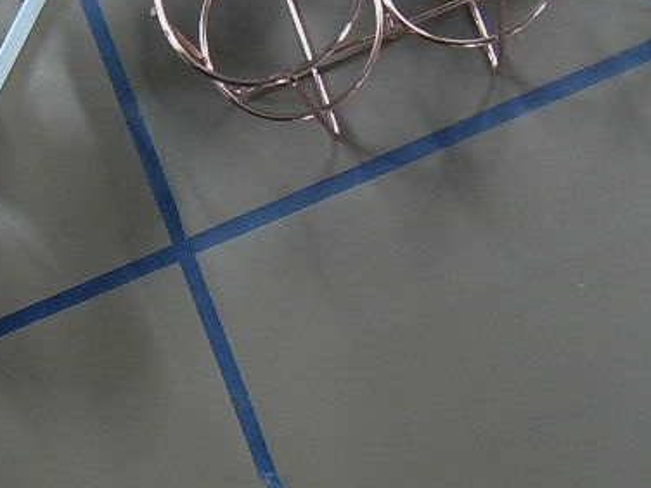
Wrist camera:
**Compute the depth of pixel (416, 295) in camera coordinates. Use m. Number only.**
0.419

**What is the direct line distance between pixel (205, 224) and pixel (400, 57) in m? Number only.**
0.137

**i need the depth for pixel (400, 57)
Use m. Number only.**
0.432

